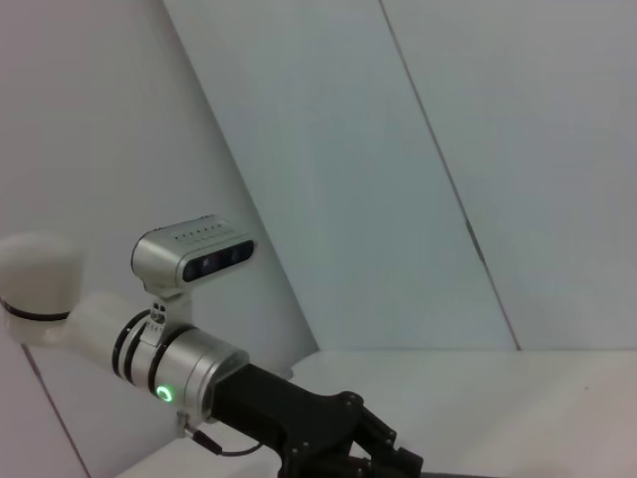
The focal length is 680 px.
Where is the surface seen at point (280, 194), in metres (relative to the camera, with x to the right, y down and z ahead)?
(-0.056, -0.066, 1.008)

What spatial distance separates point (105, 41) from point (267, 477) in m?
0.666

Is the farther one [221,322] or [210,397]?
[221,322]

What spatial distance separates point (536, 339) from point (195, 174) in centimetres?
56.2

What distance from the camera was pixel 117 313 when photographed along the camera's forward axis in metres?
0.565

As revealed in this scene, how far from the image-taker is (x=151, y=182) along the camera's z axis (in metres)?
1.023

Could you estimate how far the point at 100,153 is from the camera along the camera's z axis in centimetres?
99.0

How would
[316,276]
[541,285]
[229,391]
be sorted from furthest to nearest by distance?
[316,276] → [541,285] → [229,391]

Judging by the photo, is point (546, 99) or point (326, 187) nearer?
point (546, 99)

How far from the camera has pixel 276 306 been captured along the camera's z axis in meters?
1.089

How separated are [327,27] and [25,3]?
44.3 centimetres

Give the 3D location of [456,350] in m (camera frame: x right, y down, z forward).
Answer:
(0.178, 0.144, 0.879)

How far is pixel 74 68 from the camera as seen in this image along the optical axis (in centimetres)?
98.8

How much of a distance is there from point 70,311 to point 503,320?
1.593ft

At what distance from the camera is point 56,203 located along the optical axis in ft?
3.120

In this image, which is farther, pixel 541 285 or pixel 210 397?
pixel 541 285

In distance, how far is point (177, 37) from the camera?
107.0 cm

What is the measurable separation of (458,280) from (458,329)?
0.073 metres

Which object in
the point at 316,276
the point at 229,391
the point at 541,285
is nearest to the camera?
the point at 229,391

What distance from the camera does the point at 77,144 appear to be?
0.975 metres

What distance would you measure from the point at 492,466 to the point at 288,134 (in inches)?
20.58

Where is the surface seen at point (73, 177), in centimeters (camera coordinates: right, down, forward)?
(-34.0, -8.5, 96.7)

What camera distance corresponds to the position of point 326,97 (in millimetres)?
865
